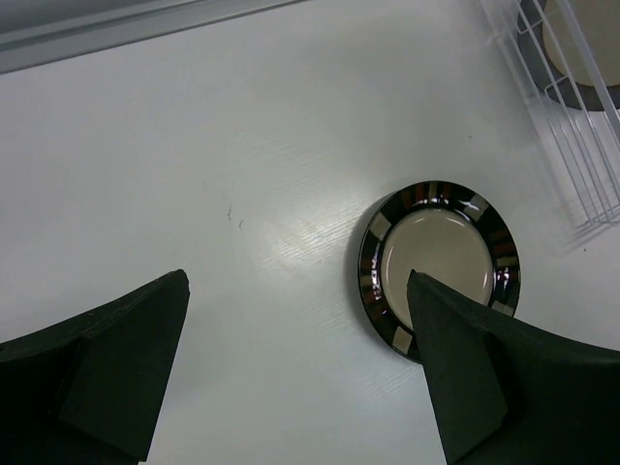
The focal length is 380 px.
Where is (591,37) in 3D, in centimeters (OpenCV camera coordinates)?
(34.5, -24.3, 46.8)

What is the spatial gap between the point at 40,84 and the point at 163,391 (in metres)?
0.401

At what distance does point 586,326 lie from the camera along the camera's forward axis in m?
0.533

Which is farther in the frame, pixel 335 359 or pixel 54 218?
pixel 335 359

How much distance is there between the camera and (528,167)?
537mm

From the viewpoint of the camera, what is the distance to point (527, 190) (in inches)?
20.95

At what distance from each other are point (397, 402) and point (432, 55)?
45.3 centimetres

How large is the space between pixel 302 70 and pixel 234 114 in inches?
4.09

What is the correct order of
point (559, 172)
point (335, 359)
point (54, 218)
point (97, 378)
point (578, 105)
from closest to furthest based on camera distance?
point (97, 378), point (54, 218), point (335, 359), point (578, 105), point (559, 172)

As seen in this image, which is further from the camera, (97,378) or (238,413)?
(238,413)

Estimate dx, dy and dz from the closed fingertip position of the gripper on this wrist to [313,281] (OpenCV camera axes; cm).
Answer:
(0.6, 3.7, 28.7)

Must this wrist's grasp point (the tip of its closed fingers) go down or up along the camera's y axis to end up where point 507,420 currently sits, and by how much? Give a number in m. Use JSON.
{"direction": "down", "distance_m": 0.019}

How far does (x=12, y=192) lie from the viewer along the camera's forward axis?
1.205 feet

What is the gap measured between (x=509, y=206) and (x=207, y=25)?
451 millimetres

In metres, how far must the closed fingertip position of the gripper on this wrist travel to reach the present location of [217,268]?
0.279

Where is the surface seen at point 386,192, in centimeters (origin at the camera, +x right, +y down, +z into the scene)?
(9.0, -5.1, 47.3)

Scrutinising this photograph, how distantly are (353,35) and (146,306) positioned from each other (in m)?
0.476

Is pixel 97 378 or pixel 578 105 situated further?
pixel 578 105

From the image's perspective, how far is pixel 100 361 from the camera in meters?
0.089

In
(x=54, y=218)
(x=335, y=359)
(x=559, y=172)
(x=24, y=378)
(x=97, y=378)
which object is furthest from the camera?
(x=559, y=172)

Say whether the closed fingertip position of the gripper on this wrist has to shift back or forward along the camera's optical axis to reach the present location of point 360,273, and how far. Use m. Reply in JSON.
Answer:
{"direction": "forward", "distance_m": 0.279}

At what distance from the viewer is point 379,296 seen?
43.7 centimetres

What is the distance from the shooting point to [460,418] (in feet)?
0.323

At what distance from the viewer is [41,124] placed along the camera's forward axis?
380 millimetres

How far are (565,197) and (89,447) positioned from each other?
0.633 metres

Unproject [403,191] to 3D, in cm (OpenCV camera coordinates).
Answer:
(10.7, -5.0, 45.3)

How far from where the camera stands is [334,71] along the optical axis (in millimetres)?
474
